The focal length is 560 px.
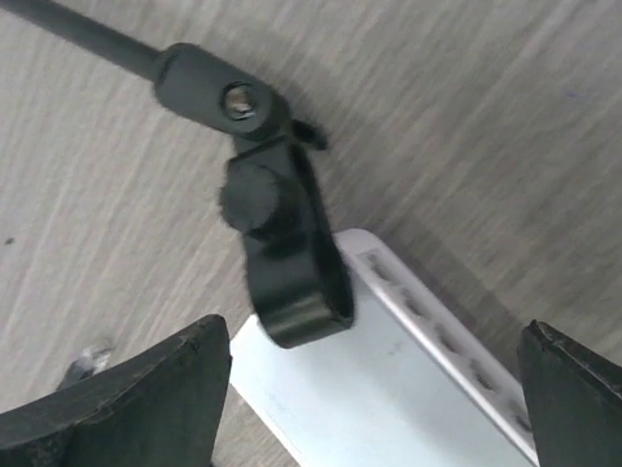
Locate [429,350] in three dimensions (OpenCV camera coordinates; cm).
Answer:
(3.3, 3.3, 15.1)

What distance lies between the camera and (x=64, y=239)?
0.899ft

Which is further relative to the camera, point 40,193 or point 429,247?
point 40,193

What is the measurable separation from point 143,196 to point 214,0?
3.23 inches

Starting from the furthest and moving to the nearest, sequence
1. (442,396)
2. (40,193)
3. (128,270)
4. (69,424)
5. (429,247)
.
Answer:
(40,193), (128,270), (429,247), (442,396), (69,424)

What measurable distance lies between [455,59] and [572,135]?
0.040 meters

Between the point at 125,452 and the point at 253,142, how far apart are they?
10.4cm

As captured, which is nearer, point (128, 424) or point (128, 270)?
point (128, 424)

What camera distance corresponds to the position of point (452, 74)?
0.159m

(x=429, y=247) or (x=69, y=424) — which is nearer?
(x=69, y=424)

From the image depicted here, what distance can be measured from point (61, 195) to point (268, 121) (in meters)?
0.140

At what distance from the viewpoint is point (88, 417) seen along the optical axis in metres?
0.085

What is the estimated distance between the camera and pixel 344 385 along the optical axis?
6.65 inches

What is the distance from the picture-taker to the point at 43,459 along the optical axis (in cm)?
7.1

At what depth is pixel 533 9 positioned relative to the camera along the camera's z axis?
5.70 inches

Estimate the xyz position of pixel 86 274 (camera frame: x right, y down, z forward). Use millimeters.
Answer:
(-101, 19, 269)

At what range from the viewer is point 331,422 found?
0.174 metres

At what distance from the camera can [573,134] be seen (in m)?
0.143

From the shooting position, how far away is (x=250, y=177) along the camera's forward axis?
0.162 metres

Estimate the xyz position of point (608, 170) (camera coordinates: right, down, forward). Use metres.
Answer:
(0.078, -0.017, 0.139)

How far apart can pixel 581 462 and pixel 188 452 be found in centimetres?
7.9

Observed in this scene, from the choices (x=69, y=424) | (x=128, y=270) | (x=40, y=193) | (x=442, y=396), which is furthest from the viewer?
(x=40, y=193)

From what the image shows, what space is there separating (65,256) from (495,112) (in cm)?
20.9
